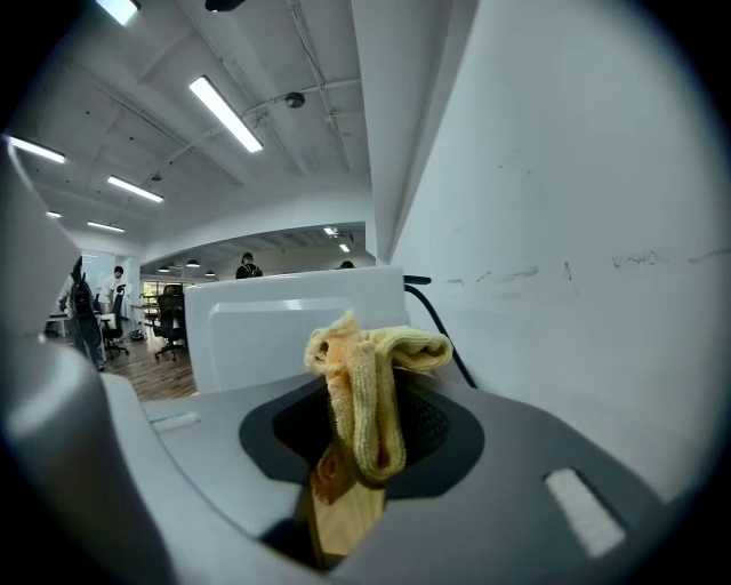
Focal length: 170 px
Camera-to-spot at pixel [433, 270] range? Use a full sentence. The distance from the camera to the spot at pixel [433, 270] comes out to 47.1 cm.
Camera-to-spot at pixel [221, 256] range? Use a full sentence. The distance from the camera to the spot at pixel [221, 256] comes out to 433.4 cm.
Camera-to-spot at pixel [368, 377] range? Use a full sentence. The distance from the camera to the spot at pixel [368, 377] comes out to 7.8 cm.
